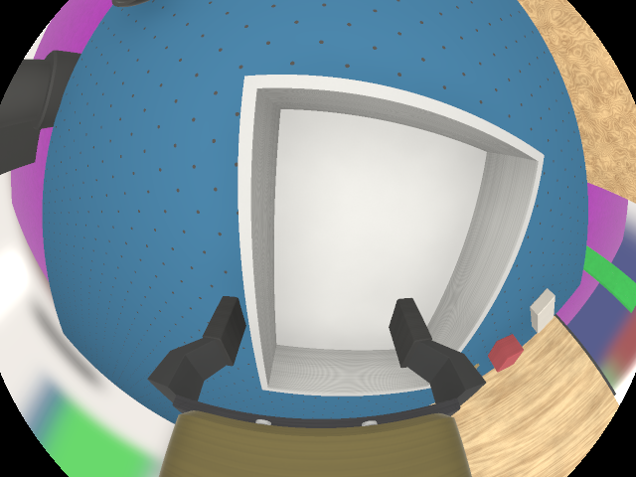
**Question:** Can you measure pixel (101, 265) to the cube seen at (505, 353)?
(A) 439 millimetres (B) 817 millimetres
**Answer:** A

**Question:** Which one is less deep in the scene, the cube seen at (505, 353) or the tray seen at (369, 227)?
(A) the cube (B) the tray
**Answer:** B

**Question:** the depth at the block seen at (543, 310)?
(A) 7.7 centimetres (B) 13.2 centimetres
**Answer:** B

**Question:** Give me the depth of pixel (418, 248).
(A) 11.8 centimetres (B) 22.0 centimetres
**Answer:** A

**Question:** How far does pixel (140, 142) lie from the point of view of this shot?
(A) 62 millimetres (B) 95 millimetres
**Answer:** B

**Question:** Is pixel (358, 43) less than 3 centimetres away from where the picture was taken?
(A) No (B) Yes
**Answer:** A

